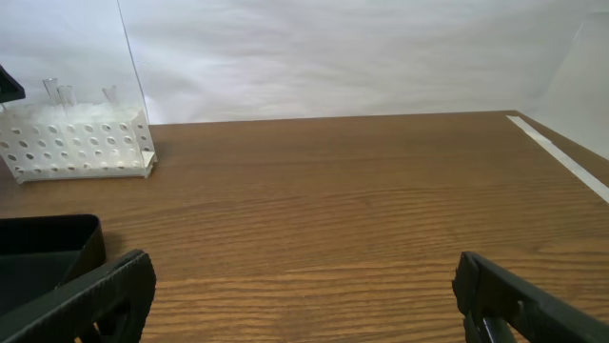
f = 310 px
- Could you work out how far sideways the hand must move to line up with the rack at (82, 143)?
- Roughly 31.5 centimeters to the left for the rack at (82, 143).
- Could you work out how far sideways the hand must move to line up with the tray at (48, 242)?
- Roughly 27.8 centimeters to the left for the tray at (48, 242).
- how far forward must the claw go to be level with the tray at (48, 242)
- Around 14.3 centimeters to go.
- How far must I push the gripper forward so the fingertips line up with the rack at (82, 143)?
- The rack at (82, 143) is 27.8 centimeters ahead.
